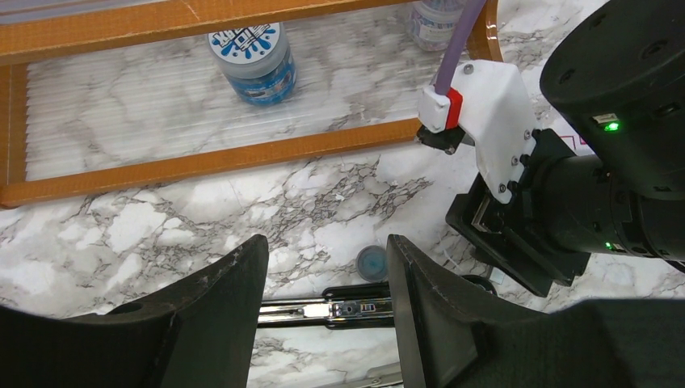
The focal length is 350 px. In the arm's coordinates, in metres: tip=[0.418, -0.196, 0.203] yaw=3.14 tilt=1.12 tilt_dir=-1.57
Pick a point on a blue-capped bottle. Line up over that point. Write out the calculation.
Blue-capped bottle: at (250, 50)
Where the gripper would land: (338, 267)
Offset right in the picture ≈ -0.069 m
Offset up in the picture ≈ 0.166 m
Picture right, in the arm's axes = (cos(yaw), sin(yaw)) = (cos(3.14), sin(3.14)) = (-1.000, 0.002)
Picture up, in the arm's axes = (-sin(yaw), cos(yaw)) = (-0.002, -1.000)
Move = offset right · picture right + offset up · picture up = -0.069 · (-1.000, 0.002) + 0.166 · (-0.002, -1.000) = (0.069, -0.166) m
Goal = tip + move = (0.418, -0.196) + (0.069, -0.166) = (0.487, -0.362) m
Distance to move = √(0.069² + (-0.166)²) = 0.180 m
Lined up before moving (within 0.02 m)? 0.180 ≥ 0.02, so no
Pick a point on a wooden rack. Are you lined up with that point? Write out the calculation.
Wooden rack: at (34, 40)
Where the gripper would land: (338, 267)
Offset right in the picture ≈ -0.172 m
Offset up in the picture ≈ 0.119 m
Picture right, in the arm's axes = (cos(yaw), sin(yaw)) = (cos(3.14), sin(3.14)) = (-1.000, 0.002)
Picture up, in the arm's axes = (-sin(yaw), cos(yaw)) = (-0.002, -1.000)
Move = offset right · picture right + offset up · picture up = -0.172 · (-1.000, 0.002) + 0.119 · (-0.002, -1.000) = (0.172, -0.119) m
Goal = tip + move = (0.418, -0.196) + (0.172, -0.119) = (0.590, -0.315) m
Distance to move = √(0.172² + (-0.119)²) = 0.209 m
Lined up (within 0.02 m)? 0.209 ≥ 0.02, so no
